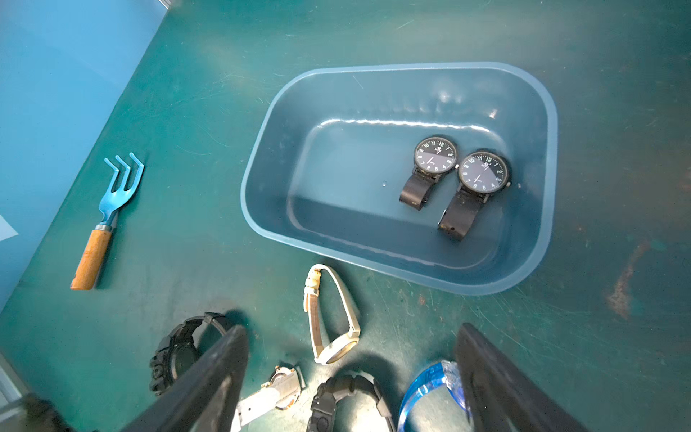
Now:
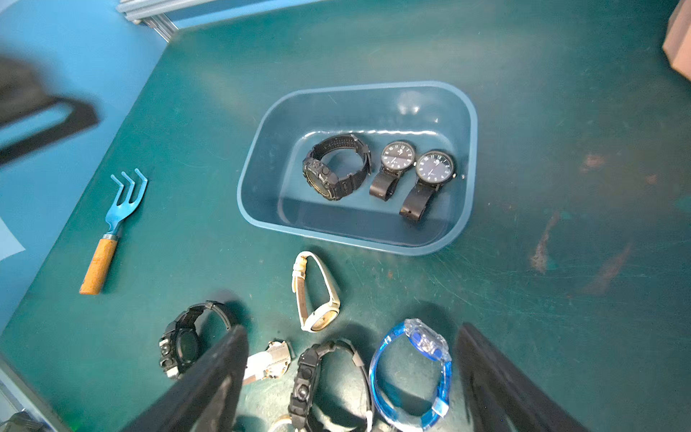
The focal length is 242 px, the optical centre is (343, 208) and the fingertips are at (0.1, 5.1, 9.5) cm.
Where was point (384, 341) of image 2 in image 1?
[416, 387]
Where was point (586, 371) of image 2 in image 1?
out of view
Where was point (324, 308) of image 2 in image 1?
[342, 340]
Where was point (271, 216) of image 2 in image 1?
[280, 218]
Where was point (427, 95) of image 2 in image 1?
[481, 80]
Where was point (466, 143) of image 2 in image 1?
[535, 144]
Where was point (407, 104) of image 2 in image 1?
[451, 91]
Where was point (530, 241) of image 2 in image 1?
[607, 275]
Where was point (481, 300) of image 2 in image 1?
[539, 344]
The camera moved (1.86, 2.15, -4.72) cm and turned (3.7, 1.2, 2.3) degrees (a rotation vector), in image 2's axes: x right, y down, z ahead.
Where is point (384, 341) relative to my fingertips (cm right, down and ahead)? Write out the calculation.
In image 1: (416, 387)
Lens distortion: small
Without the rotation = (416, 387) rotated by (-3.7, -1.2, -2.3) degrees = (422, 408)
Parallax in y = 408 − 341 = 67 px
Pixels from centre = 408 − 208 = 200 px
Depth = (focal length × move down − pixels from centre × move ahead) ÷ parallax = (242 × 2.15 − 200 × (-4.72)) ÷ 67 = (520.3 − (-944)) ÷ 67 = 1464.3 ÷ 67 = 21.9 cm
Right of the camera ≈ 3.7 cm
Down from the camera ≈ 11.2 cm
Offset = (right, down, depth) − fingertips = (3.7, 11.2, 21.9) − (0.1, 5.1, 9.5) = (3.6, 6.1, 12.4) cm
Would the fingertips close on that exact spot? no
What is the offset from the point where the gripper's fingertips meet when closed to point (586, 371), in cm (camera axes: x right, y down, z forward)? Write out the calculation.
In image 1: out of view, so can't triangulate
Depth ≈ 18.9 cm
Right of the camera ≈ 19.0 cm
Down from the camera ≈ 11.9 cm
Offset = (right, down, depth) − fingertips = (19.0, 11.9, 18.9) − (0.1, 5.1, 9.5) = (18.9, 6.8, 9.4) cm
Would the fingertips close on that exact spot? no
